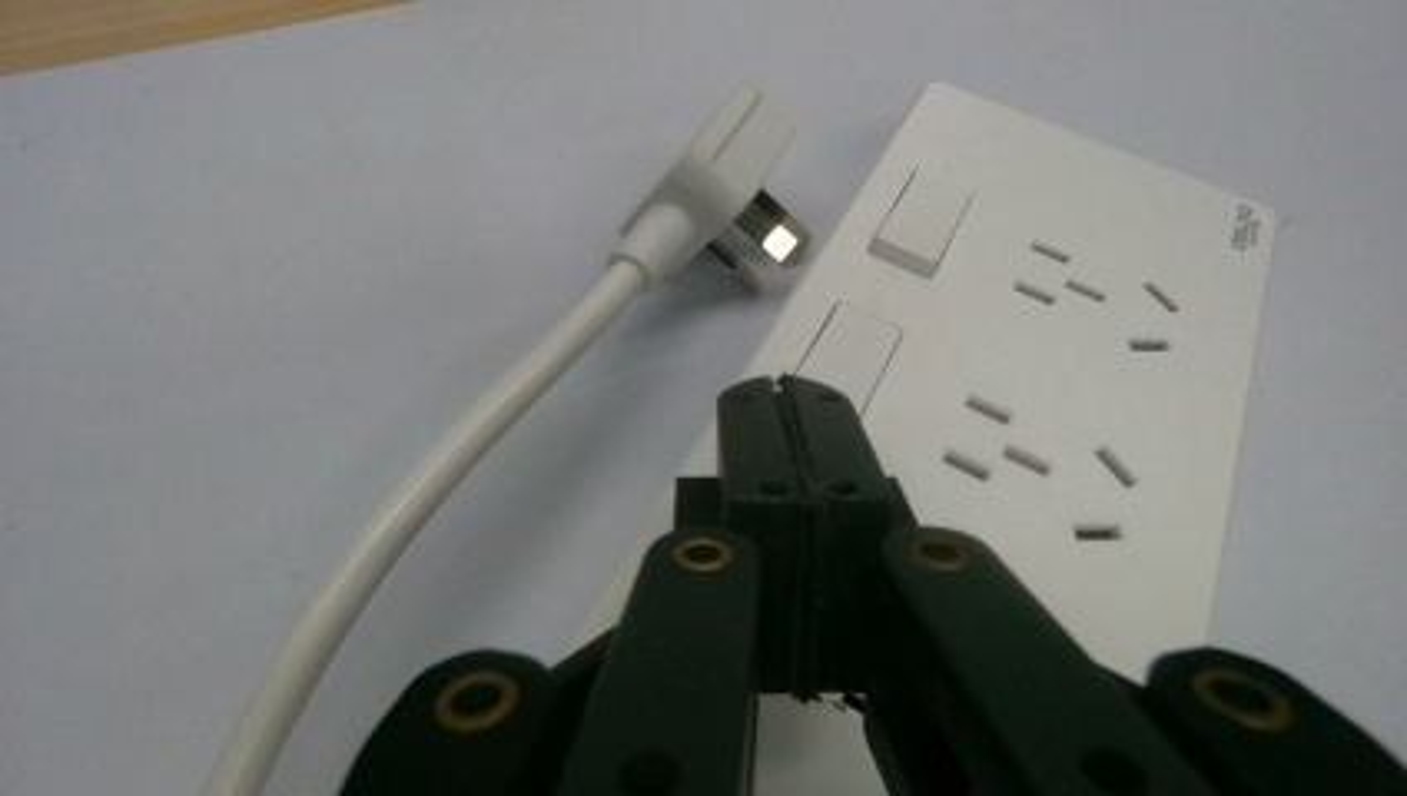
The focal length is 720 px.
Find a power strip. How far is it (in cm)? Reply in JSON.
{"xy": [1023, 310], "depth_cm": 14.2}
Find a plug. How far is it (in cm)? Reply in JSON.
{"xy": [711, 197], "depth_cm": 14.4}
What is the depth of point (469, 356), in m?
0.16
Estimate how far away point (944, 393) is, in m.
0.13
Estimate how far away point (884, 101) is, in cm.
21.2
